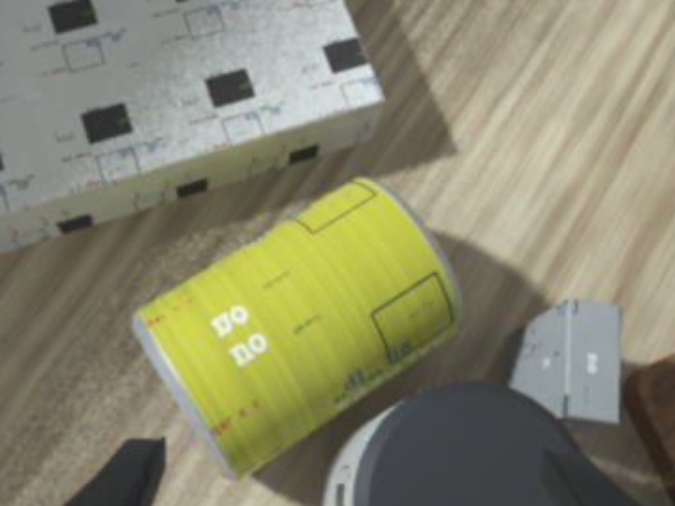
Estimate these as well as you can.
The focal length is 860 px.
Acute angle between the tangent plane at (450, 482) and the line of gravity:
90 degrees
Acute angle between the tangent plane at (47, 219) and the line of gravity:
0 degrees
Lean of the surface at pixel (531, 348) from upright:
0 degrees
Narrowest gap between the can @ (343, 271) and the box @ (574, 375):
3.0 centimetres
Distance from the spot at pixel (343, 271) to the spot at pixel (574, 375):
8.8 centimetres
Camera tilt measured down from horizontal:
73 degrees
